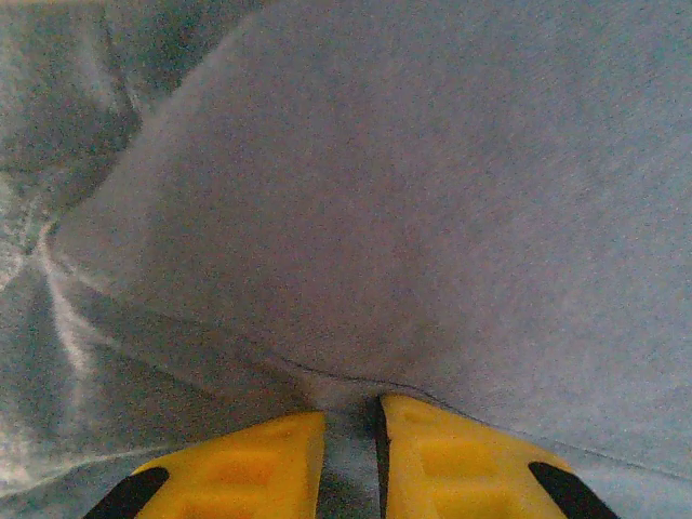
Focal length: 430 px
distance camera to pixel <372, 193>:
7cm
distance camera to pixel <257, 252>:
8cm
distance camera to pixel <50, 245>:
7cm
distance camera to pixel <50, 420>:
8cm
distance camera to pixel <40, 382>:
8cm
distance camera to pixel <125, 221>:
7cm
